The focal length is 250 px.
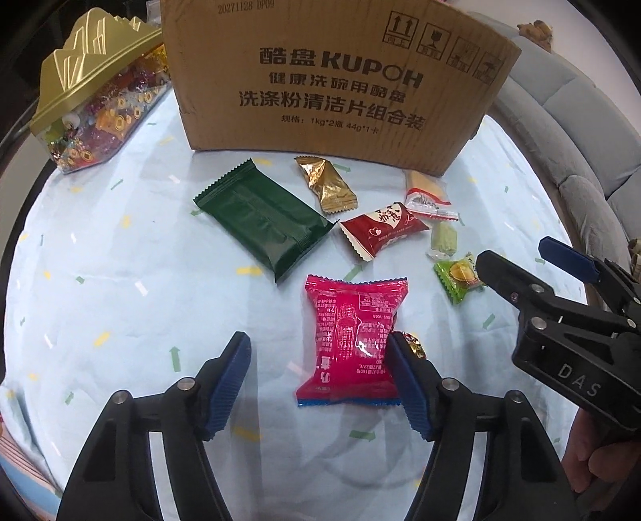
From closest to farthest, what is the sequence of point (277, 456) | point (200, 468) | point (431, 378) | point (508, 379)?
point (200, 468), point (431, 378), point (277, 456), point (508, 379)

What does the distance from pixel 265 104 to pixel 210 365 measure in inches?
6.49

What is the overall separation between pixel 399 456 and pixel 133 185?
286 millimetres

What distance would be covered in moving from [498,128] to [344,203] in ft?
1.226

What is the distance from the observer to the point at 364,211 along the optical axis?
17.3cm

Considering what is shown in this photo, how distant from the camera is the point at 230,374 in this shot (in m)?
0.088

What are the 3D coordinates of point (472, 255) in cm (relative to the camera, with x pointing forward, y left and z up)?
(16.7, -12.3, 1.3)

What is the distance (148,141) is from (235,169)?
132mm

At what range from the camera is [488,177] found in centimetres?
21.9

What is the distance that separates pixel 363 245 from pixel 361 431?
0.360ft

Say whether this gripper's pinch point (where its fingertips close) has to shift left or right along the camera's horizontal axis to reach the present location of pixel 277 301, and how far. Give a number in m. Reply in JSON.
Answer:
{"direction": "left", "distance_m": 0.023}

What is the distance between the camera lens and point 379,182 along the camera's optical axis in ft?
0.611

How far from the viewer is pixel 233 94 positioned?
13.1 cm

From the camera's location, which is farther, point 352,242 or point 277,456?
point 352,242

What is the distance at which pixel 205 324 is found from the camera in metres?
0.130

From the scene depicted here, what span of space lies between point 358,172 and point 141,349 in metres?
0.203

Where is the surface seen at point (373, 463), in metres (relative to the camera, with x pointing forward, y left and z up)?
(0.107, -0.032, -0.109)

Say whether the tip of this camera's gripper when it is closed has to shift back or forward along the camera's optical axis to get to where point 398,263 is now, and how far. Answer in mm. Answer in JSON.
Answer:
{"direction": "forward", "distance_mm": 28}

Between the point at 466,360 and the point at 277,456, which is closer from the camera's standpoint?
the point at 277,456

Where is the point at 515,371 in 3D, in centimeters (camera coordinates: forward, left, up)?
(13.4, -15.4, -7.7)

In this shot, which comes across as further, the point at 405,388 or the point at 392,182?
the point at 392,182

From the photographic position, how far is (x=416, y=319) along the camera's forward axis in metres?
0.144

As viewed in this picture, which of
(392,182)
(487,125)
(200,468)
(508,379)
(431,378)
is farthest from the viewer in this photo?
(487,125)

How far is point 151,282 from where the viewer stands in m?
0.134

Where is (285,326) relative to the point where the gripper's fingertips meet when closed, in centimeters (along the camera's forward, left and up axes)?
(0.4, 1.8, 0.5)

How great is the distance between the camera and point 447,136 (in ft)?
0.506

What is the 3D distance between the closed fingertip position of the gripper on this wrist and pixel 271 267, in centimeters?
4.7
